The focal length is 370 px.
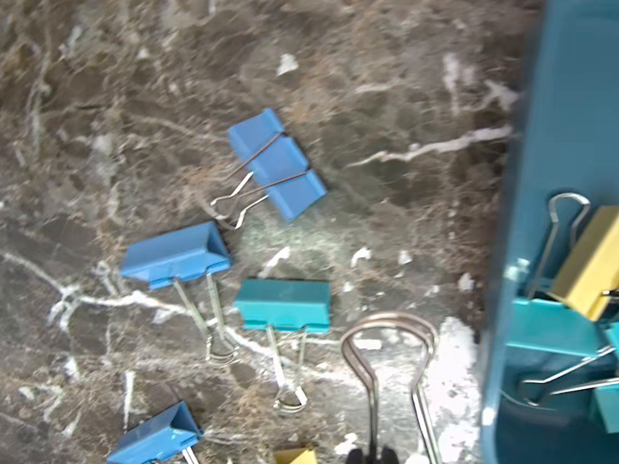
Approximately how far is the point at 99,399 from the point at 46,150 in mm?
148

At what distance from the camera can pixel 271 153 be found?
19.5cm

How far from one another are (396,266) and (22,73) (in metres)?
0.226

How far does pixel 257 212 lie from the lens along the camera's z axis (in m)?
0.217

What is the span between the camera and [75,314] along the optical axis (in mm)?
254

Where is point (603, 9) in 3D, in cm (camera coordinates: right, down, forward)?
(13.8, -9.8, 15.9)

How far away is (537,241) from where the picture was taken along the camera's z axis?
17.9cm

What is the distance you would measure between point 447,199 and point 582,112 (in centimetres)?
7.6

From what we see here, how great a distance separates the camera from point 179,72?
0.214 metres

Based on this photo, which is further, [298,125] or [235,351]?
[235,351]

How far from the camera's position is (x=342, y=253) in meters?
0.209

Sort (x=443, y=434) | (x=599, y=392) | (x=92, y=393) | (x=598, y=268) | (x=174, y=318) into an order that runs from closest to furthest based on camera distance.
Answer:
1. (x=598, y=268)
2. (x=599, y=392)
3. (x=443, y=434)
4. (x=174, y=318)
5. (x=92, y=393)

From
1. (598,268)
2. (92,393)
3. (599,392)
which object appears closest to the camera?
(598,268)

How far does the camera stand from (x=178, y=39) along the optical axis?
211mm

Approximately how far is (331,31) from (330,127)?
0.140 ft

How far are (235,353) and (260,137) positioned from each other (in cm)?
12.2

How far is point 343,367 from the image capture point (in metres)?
0.220

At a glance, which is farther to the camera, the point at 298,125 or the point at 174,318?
the point at 174,318

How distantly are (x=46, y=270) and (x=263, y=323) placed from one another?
0.138m

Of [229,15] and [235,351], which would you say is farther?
[235,351]

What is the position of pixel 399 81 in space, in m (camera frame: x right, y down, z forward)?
(0.047, -0.072, 0.188)

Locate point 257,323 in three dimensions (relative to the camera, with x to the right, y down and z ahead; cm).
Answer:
(-2.8, 5.0, 21.8)

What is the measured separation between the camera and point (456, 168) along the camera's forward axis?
18.7cm
